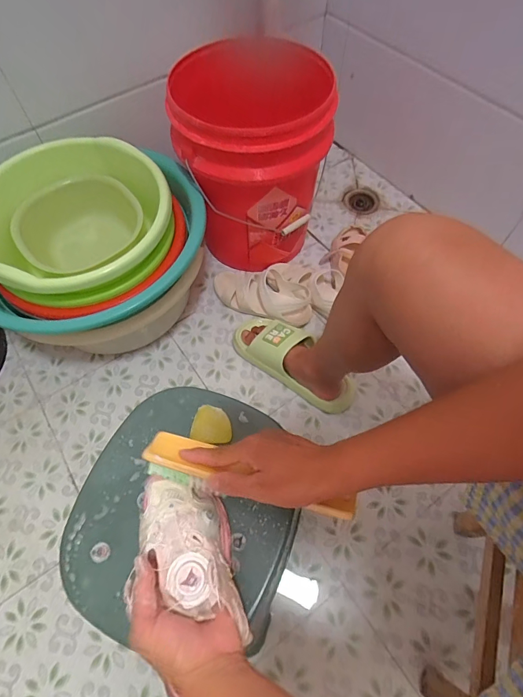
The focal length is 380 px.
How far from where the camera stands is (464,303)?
0.33m

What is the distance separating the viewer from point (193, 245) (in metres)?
0.77

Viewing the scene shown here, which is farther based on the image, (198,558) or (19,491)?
(19,491)

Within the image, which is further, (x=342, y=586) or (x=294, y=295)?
(x=294, y=295)

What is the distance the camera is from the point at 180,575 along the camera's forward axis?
14.14 inches

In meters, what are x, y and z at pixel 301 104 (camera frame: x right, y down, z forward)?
(0.090, -0.549, 0.842)

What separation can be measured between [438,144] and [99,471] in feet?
3.90

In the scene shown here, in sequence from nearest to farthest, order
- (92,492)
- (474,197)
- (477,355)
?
(477,355), (92,492), (474,197)

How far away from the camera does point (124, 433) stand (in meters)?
0.48

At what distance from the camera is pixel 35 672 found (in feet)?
1.98

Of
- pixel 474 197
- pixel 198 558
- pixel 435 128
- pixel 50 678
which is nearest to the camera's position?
pixel 198 558

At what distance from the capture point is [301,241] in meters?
0.94

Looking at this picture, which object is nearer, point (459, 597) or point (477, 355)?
point (477, 355)

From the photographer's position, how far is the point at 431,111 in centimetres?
96.4

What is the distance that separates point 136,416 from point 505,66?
2.773ft

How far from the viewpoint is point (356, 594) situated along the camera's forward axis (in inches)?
25.29

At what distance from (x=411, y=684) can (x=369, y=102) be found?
1308 mm

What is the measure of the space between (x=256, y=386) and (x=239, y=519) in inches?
15.46

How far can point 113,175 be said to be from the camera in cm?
78.3

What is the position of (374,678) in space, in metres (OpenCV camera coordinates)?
(0.170, 0.497, 0.598)

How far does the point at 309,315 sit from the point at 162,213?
37.5 centimetres

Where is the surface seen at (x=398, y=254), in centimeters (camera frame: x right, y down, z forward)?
(12.6, -8.8, 35.2)

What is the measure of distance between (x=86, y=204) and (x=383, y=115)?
878mm
